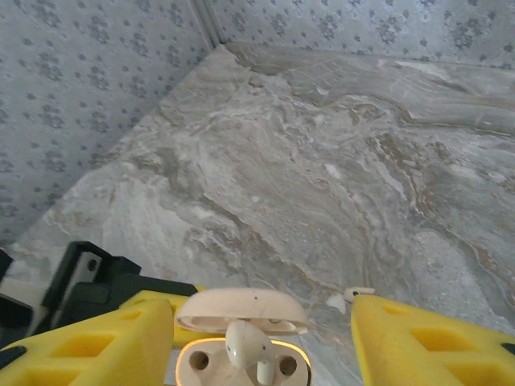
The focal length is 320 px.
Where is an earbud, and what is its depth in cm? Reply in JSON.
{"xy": [249, 347], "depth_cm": 10.7}
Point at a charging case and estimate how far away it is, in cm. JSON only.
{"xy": [210, 310], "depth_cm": 11.7}
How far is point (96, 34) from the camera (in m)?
0.590
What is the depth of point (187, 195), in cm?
48.8
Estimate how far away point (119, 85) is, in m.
0.657
